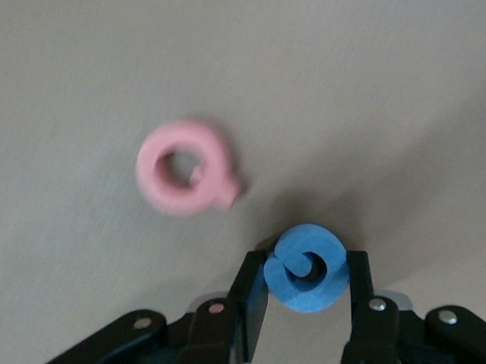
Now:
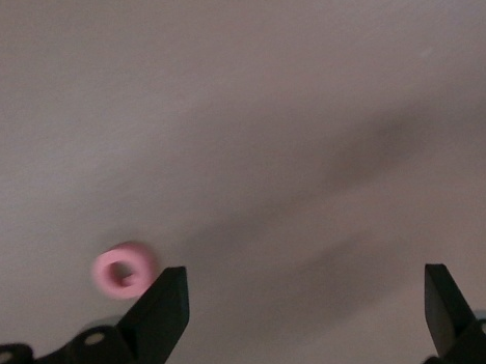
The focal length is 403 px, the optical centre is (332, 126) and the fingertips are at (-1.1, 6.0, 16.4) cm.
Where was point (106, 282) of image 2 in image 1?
[158, 186]
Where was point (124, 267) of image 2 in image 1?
[186, 160]
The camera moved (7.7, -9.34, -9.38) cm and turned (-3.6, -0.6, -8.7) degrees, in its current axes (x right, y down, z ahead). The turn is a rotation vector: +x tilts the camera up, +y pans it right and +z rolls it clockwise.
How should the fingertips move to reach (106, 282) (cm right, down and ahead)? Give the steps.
Match in image 1: (158, 186)
Lens distortion: small
With the camera's turn undone = (158, 186) rotated by (3.6, 0.6, 8.7) degrees = (159, 134)
Disparity in y = 134 - 282 = -148 px
Pixels from centre = 134 - 126 = 8 px
Depth = (focal length · move down - pixels from centre · move ahead) / disparity = (403 · (-9.34) - 8 · (-9.38)) / (-148) = (-3764.02 - (-75.04)) / (-148) = -3688.98 / (-148) = 24.9 cm
Right of the camera ≈ -14.1 cm
Down from the camera ≈ 9.8 cm
Offset = (right, down, depth) - fingertips = (-14.1, 9.8, 24.9) - (-1.1, 6.0, 16.4) = (-13.0, 3.8, 8.5) cm
Is that point where the fingertips would close? no
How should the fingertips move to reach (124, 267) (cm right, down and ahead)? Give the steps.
Match in image 1: (186, 160)
Lens distortion: small
With the camera's turn undone = (186, 160) rotated by (3.6, 0.6, 8.7) degrees = (189, 113)
Disparity in y = 113 - 267 = -154 px
Pixels from centre = 113 - 126 = -13 px
Depth = (focal length · move down - pixels from centre · move ahead) / disparity = (403 · (-9.34) - (-13) · (-9.38)) / (-154) = (-3764.02 - 121.94) / (-154) = -3885.96 / (-154) = 25.2 cm
Right of the camera ≈ -13.2 cm
Down from the camera ≈ 9.0 cm
Offset = (right, down, depth) - fingertips = (-13.2, 9.0, 25.2) - (-1.1, 6.0, 16.4) = (-12.1, 3.0, 8.8) cm
Is that point where the fingertips would close? no
